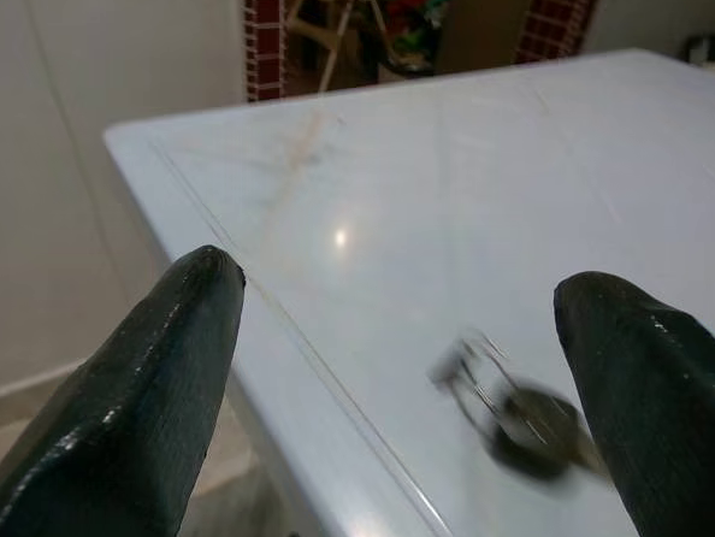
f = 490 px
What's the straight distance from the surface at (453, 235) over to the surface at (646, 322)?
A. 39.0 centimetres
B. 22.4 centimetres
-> B.
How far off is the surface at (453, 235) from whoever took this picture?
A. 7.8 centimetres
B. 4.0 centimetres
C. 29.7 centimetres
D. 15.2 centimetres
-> C.
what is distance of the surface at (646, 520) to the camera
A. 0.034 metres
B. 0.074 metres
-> B.
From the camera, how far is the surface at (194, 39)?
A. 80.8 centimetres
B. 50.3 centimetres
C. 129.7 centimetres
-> A.
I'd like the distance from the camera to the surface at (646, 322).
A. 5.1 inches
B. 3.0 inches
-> B.
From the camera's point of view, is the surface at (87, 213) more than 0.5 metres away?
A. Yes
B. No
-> A.
